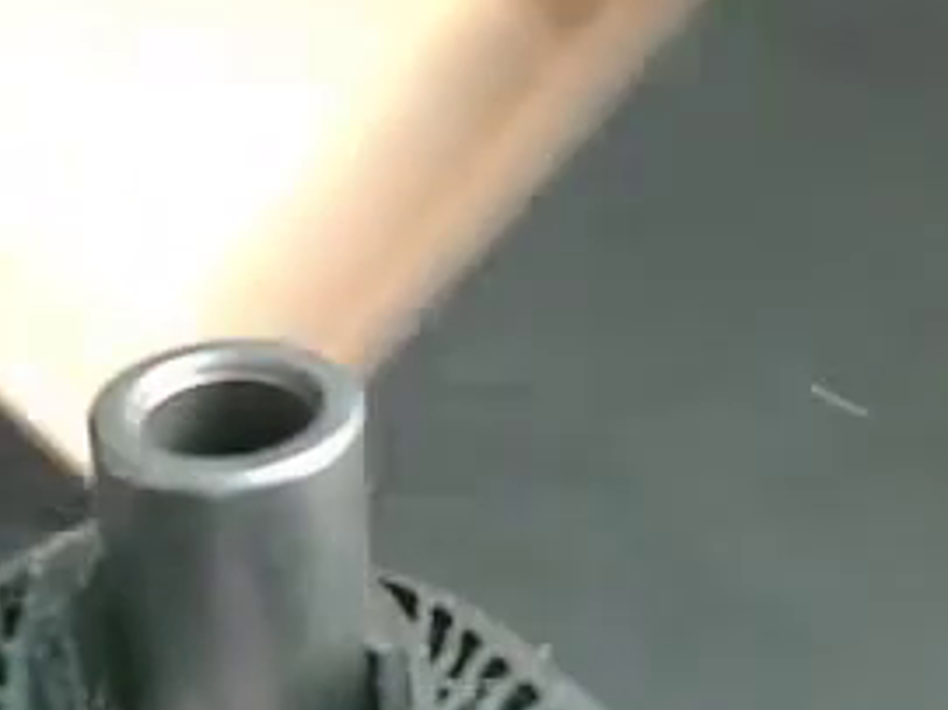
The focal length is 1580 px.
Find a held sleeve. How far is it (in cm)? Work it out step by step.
Location: (229, 487)
Opposite edges: (111, 613), (370, 601)
Size in the image = sqrt((370 - 111)**2 + (613 - 601)**2) = 259 px
Real size ~ 1.9 cm
Distance from the camera = focal length * real size / size in the image = 1580 * 1.9 / 259 = 11.6 cm
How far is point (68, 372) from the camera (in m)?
0.306
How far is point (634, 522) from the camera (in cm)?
34.0
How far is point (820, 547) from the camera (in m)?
0.352
